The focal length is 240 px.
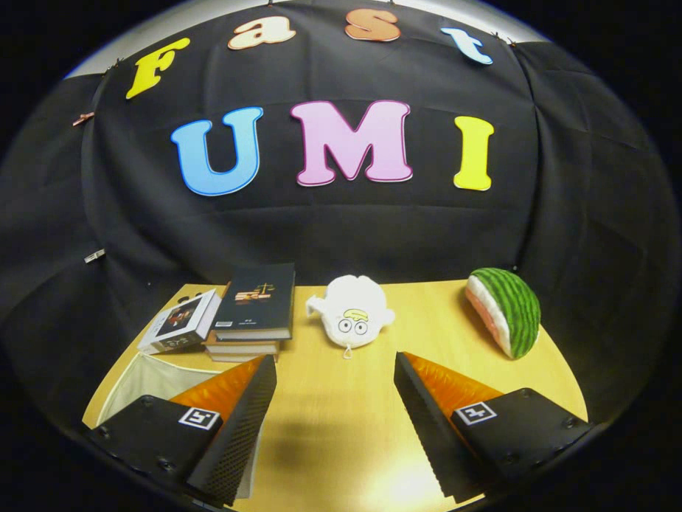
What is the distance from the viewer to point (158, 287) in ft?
2.766

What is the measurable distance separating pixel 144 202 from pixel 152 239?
176 millimetres

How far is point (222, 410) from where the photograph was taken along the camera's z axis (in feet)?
0.241

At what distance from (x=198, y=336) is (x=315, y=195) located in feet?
1.853

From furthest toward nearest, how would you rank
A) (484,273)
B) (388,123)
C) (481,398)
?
(388,123) > (484,273) > (481,398)

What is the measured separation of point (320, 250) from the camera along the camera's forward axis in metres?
0.824

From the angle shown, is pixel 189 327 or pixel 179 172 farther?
pixel 179 172

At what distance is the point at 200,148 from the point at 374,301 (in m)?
0.764

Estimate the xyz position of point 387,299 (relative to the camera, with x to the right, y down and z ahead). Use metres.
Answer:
(0.139, 0.147, 0.700)

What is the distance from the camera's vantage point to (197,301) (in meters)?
0.536

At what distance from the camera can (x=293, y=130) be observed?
0.638 meters

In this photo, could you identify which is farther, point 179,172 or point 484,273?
point 179,172

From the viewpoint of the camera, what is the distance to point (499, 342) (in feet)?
1.394

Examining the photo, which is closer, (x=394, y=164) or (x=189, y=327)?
(x=189, y=327)

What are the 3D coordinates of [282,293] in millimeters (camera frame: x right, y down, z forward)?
(-135, 99, 544)

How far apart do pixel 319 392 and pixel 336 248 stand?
54.0 cm

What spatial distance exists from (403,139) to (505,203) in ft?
1.633

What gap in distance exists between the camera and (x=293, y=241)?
2.640 ft

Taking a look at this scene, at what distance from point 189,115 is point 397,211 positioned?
0.830m

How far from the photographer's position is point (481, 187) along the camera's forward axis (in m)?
0.745

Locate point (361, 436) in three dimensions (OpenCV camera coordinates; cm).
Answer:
(3.7, 34.4, 29.4)

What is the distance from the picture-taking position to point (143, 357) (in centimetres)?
26.6

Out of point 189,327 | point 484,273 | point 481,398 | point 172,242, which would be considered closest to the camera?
point 481,398
